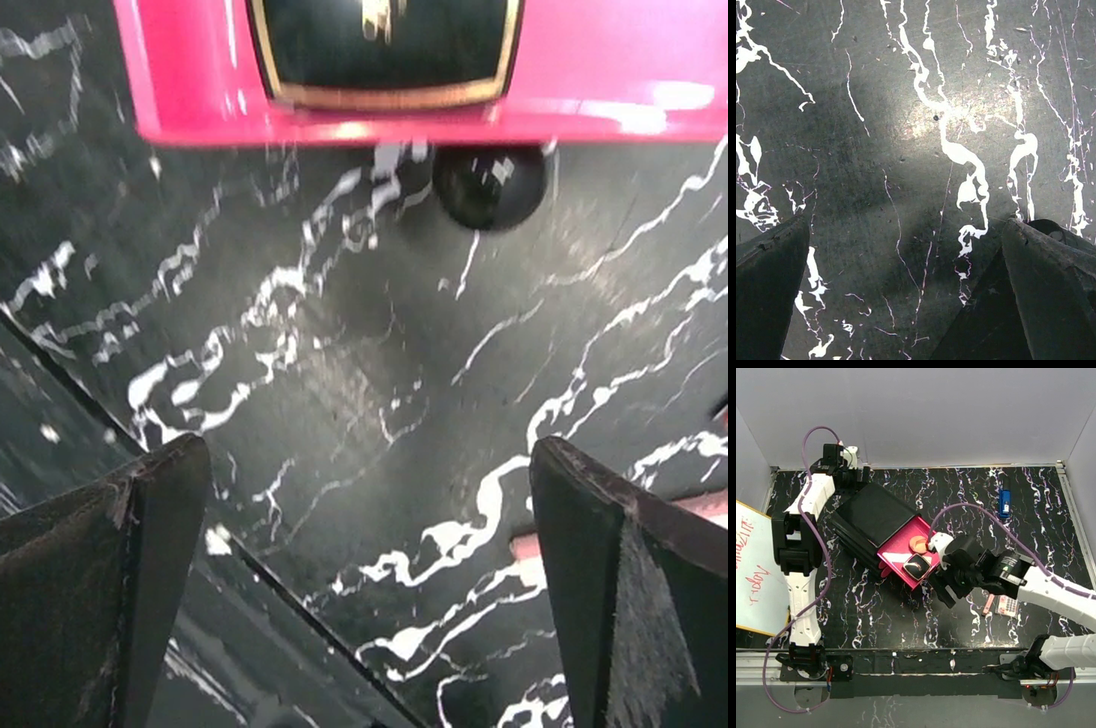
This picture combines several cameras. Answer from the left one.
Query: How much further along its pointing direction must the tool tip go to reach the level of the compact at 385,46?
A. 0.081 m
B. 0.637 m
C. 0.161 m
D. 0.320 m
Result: A
